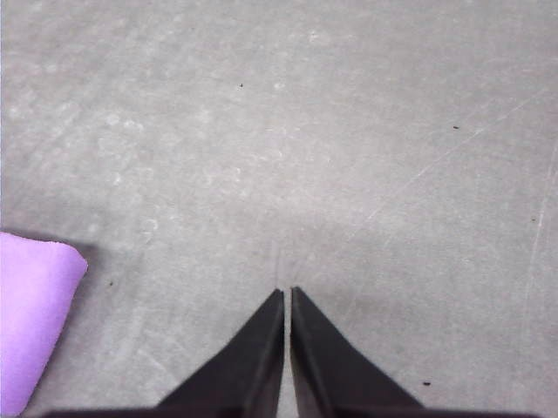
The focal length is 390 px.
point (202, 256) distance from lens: 32.8 cm
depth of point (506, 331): 29.7 cm
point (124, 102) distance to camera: 41.5 cm
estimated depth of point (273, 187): 36.1 cm
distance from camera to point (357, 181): 36.4 cm
